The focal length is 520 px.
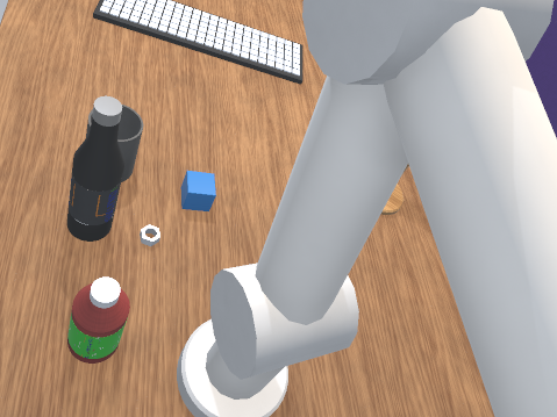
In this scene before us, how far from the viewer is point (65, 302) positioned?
65.9 cm

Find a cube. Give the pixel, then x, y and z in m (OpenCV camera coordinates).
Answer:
(198, 191), at (-0.120, -0.026, 0.783)

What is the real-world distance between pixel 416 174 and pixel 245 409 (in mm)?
425

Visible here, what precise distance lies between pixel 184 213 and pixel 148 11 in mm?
486

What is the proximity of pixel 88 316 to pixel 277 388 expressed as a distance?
248 millimetres

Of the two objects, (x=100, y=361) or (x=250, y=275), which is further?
(x=100, y=361)

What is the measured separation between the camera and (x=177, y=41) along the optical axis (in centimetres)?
103.0

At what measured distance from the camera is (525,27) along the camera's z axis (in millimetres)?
314

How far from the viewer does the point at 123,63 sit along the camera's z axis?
953 millimetres

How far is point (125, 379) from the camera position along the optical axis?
631 millimetres

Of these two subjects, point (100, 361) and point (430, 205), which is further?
point (100, 361)

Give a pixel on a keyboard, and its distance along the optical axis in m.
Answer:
(200, 31), 1.066 m

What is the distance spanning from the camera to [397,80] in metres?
0.31

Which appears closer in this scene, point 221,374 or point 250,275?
point 250,275

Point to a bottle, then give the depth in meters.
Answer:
(97, 174), 0.613 meters

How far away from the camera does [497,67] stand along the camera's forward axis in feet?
0.93

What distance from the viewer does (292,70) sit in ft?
3.61

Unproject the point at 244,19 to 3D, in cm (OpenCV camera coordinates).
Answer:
(-7.7, -43.2, 118.0)

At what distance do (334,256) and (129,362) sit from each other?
1.139 ft

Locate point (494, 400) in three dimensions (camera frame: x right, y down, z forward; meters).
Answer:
(0.116, 0.103, 0.286)
